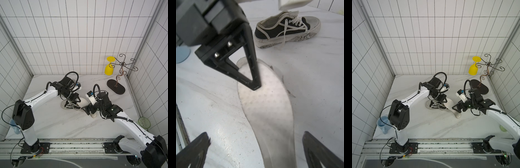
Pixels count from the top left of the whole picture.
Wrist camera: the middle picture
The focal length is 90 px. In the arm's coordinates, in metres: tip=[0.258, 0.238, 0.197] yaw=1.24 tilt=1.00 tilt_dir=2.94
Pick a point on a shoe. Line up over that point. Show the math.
Shoe: pixel (291, 29)
Where the gripper would land: (267, 140)
Offset right in the image ≈ 0.104 m
Offset up in the image ≈ 0.311 m
Image right, in the arm's axes = (cos(yaw), sin(yaw)) = (cos(1.24), sin(1.24)) = (0.325, 0.946)
Image up, in the arm's axes = (-sin(yaw), cos(yaw)) = (-0.946, 0.325)
Move = offset right × image right + offset up × image up = 0.104 × (0.325, 0.946) + 0.311 × (-0.946, 0.325) = (-0.260, 0.199) m
Goal = tip + move = (0.258, 0.238) + (-0.260, 0.199) = (-0.002, 0.437) m
Distance to move = √((-0.260)² + 0.199²) = 0.327 m
Lined up to begin with (within 0.02 m)? 0.327 ≥ 0.02, so no
